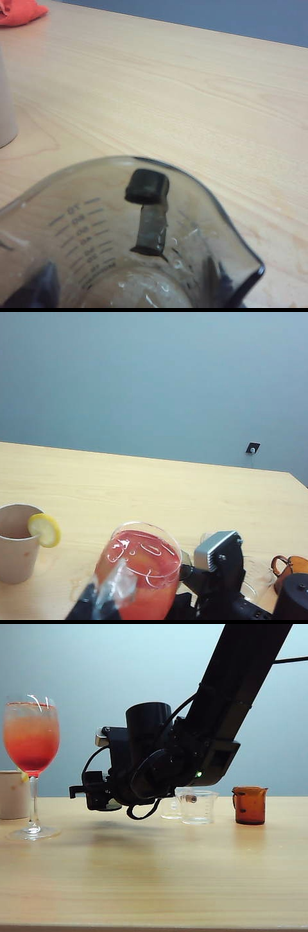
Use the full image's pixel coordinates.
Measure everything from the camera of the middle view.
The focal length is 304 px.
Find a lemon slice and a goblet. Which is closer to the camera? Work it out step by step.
Lemon slice: pixel (45, 530), depth: about 39.1 cm
Goblet: pixel (141, 581), depth: about 24.6 cm
Depths: 24.6 < 39.1
Closer to the camera: goblet
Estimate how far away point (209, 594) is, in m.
0.38
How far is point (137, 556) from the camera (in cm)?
27.0
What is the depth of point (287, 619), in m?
0.30
